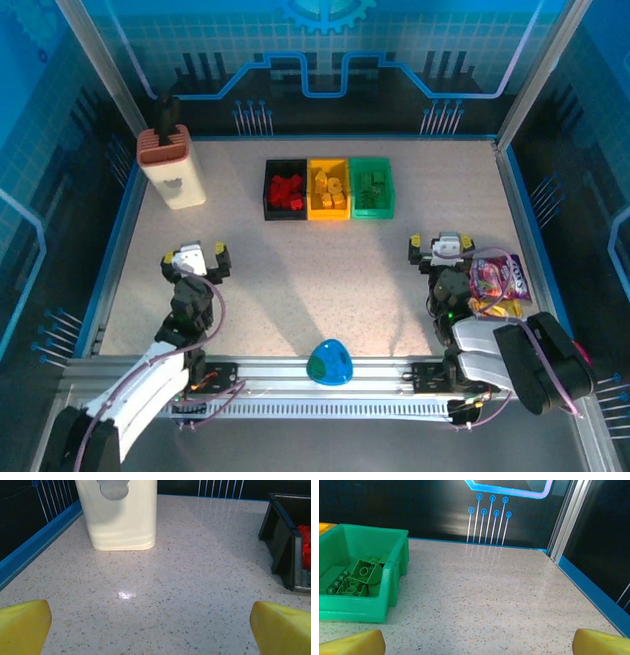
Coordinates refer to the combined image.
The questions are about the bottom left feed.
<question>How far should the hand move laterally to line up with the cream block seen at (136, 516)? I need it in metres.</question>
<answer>left: 0.02 m</answer>
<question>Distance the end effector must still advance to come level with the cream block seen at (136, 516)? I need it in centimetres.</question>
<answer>23 cm</answer>
